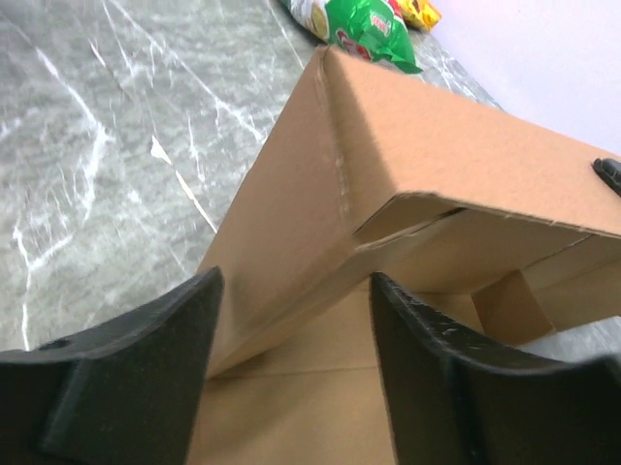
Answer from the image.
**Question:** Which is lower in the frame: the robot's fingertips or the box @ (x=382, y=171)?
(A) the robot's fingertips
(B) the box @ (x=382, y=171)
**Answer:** A

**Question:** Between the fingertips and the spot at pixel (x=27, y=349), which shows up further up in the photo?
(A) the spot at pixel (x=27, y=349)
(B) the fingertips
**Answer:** B

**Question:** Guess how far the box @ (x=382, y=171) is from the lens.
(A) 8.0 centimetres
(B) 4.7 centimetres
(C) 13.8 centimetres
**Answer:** A

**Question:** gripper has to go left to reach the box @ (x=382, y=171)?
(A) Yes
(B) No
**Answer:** B

